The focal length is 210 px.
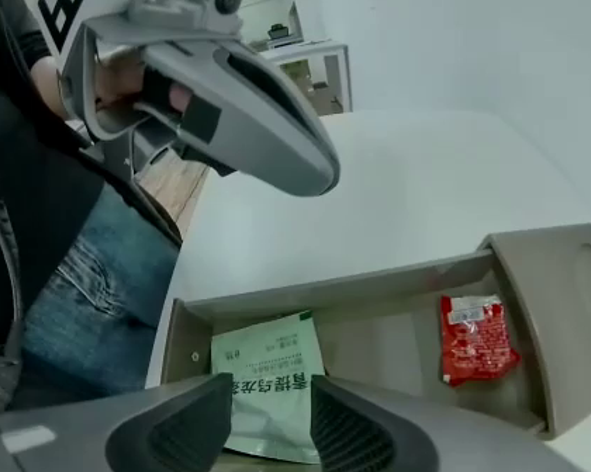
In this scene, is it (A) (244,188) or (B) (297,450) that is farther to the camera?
(A) (244,188)

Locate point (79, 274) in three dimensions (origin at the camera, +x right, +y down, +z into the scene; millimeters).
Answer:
(-194, 27, 133)

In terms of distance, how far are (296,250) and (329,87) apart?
312.6cm

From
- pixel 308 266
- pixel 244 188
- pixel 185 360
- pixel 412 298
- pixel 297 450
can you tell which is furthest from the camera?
pixel 244 188

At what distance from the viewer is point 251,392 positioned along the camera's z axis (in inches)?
5.08

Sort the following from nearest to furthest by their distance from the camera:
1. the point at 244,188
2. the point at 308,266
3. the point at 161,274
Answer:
the point at 308,266, the point at 161,274, the point at 244,188

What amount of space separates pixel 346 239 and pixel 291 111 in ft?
0.48

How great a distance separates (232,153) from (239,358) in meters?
0.15

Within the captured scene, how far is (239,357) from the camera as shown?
0.15 m

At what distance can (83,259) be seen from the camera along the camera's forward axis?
14.1 centimetres

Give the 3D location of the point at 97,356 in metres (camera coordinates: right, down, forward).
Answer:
(-0.194, 0.112, 0.134)

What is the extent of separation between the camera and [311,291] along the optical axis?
141 mm

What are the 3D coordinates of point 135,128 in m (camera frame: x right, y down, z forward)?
(-0.089, -0.066, 0.100)

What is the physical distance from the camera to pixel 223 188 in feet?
1.02

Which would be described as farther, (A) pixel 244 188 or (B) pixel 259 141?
(A) pixel 244 188

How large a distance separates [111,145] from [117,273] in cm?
13.8

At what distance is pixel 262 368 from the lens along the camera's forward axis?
13.9cm

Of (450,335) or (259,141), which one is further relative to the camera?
(450,335)

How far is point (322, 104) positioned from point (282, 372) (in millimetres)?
2907

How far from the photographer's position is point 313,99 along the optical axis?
266.1 centimetres

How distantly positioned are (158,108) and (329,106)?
2.79 meters

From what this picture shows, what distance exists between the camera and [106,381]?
0.443ft

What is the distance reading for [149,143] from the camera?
11.1 cm
